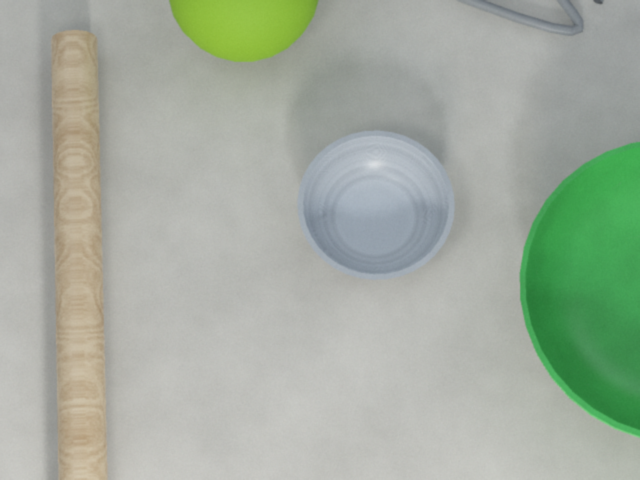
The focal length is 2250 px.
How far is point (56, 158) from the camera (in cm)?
118.9
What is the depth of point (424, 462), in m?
1.162
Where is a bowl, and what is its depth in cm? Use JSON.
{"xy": [376, 205], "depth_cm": 119.9}
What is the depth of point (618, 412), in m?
1.150
